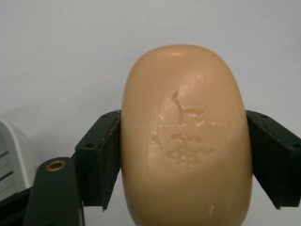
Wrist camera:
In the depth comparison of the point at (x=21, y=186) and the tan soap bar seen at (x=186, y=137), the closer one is the tan soap bar seen at (x=186, y=137).
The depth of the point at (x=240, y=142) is 7.6 cm.
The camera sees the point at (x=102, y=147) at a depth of 6.9 cm.
